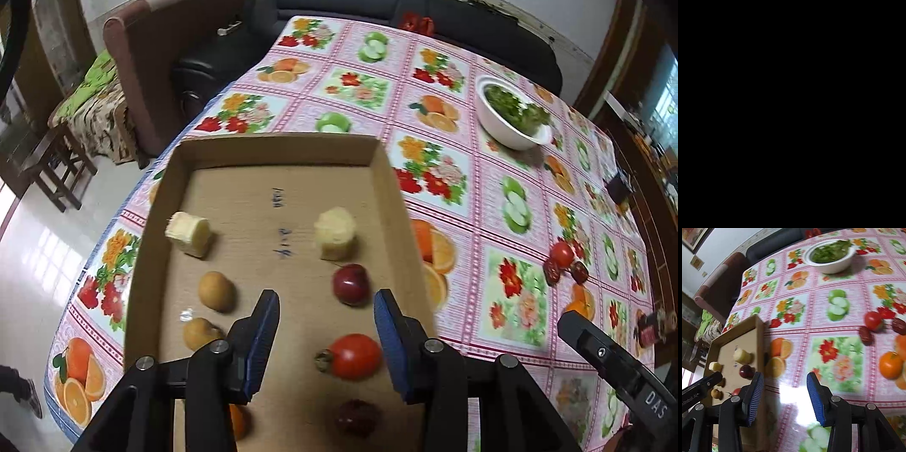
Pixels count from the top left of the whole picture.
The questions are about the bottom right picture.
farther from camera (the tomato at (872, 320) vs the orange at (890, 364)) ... The tomato
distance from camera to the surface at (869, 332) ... 16.8 cm
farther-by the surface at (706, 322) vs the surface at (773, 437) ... 172.1 cm
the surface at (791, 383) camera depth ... 20.5 cm
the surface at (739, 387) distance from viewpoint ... 24.5 cm
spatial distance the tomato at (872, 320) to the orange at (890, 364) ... 7.2 cm
